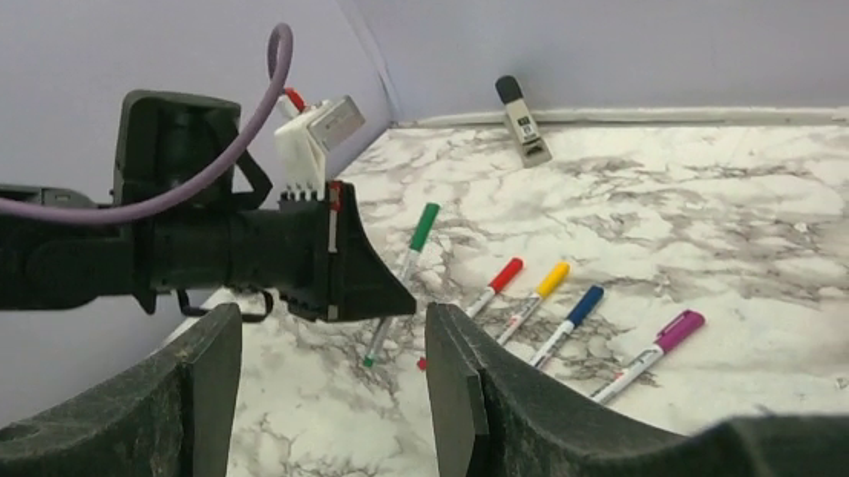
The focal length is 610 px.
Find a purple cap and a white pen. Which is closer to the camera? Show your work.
Purple cap: pixel (690, 321), depth ~ 43.6 cm
White pen: pixel (595, 292), depth ~ 49.8 cm
Comparison: 43.6 < 49.8
Answer: purple cap
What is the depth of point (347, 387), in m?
0.55
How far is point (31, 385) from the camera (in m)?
0.69
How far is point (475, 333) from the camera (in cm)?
11.7
